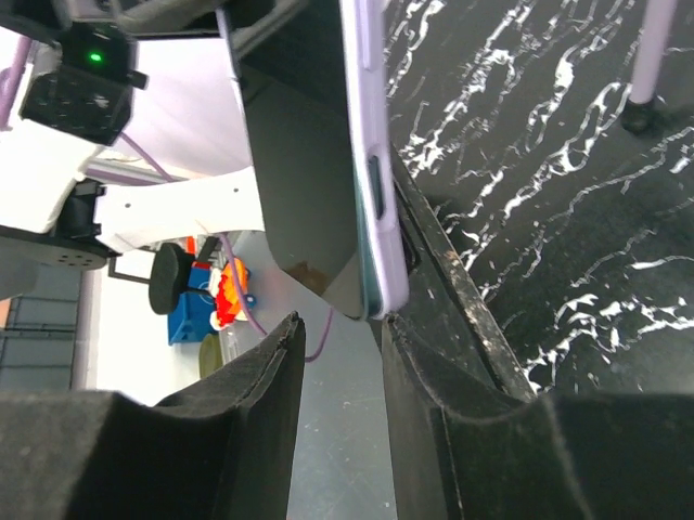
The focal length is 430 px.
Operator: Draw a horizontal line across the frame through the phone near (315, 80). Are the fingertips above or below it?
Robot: below
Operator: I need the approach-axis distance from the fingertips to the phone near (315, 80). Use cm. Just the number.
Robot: 3.6
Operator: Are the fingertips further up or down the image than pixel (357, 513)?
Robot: up
